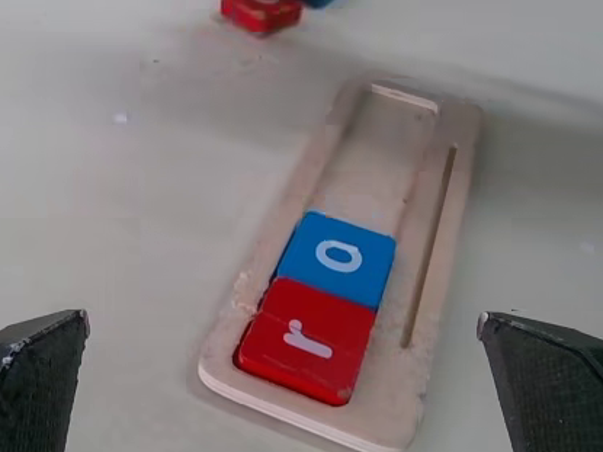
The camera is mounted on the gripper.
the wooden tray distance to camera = 0.216 metres
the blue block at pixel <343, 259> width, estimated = 0.032 metres
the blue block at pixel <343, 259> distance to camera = 0.175 metres
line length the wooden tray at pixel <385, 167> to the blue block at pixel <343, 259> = 0.060 metres
